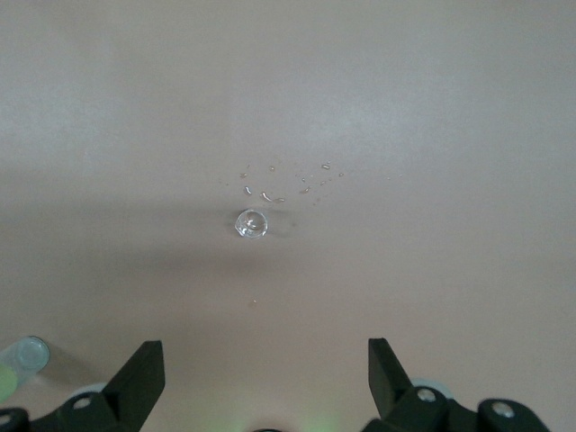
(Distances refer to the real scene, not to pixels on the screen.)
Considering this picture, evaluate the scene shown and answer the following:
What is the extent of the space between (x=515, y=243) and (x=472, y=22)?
39.7 cm

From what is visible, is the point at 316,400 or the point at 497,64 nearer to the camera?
the point at 497,64

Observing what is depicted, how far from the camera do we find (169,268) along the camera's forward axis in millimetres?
653

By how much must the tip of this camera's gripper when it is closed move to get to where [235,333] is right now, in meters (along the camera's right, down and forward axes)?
(-0.096, 0.166, 0.513)

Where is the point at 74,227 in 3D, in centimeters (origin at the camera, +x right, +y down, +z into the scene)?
(-40.1, 1.8, 64.2)

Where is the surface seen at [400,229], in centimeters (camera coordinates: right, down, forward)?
(20.4, 2.1, 64.1)

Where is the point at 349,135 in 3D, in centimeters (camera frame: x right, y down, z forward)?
(10.5, -14.5, 61.3)

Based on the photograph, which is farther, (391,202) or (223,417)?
(223,417)

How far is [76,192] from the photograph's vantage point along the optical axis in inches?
24.85

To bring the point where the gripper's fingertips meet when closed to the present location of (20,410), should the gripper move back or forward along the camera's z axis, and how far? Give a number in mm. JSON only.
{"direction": "back", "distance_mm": 59}

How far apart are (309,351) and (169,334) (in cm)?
27.5

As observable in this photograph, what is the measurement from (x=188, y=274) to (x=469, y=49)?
0.635 meters

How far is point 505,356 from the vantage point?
2.244ft

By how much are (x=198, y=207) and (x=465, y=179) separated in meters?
0.486

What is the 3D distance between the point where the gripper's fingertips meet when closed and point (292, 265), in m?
0.490

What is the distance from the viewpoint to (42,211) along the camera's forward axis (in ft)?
2.092

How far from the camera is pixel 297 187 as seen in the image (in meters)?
0.628

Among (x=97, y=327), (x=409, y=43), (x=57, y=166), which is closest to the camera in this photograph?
(x=409, y=43)

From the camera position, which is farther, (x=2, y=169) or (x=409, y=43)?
(x=2, y=169)

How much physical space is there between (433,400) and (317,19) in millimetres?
615

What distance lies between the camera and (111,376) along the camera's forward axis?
0.693 meters

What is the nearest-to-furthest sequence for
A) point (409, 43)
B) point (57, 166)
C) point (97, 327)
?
point (409, 43) < point (57, 166) < point (97, 327)

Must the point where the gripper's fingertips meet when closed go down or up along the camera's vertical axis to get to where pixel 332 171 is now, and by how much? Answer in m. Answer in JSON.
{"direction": "up", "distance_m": 0.142}

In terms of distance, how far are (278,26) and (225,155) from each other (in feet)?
0.768

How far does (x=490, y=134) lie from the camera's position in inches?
24.02

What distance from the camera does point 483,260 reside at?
650mm

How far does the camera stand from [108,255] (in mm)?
650
